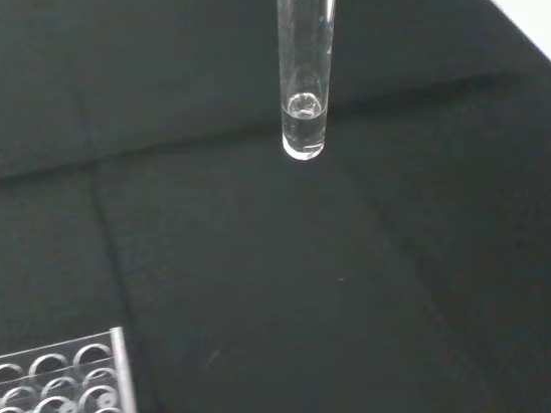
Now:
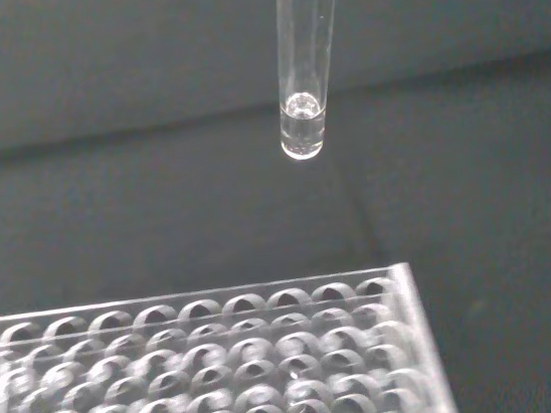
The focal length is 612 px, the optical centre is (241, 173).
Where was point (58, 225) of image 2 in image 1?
out of view
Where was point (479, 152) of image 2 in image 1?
[232, 210]
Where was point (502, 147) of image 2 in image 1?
[253, 204]
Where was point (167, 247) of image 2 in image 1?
out of view
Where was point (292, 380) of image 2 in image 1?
out of view
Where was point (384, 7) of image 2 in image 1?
[160, 76]
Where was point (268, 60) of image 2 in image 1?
[44, 128]
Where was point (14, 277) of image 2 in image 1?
out of view
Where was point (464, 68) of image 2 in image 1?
[226, 133]
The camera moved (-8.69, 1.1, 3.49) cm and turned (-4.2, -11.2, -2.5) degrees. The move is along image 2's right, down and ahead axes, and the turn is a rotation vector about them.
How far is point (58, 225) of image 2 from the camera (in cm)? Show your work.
In image 1: out of view, so can't triangulate
Estimated depth ≈ 44.4 cm
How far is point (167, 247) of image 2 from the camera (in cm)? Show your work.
In image 1: out of view, so can't triangulate
Estimated depth ≈ 42.8 cm
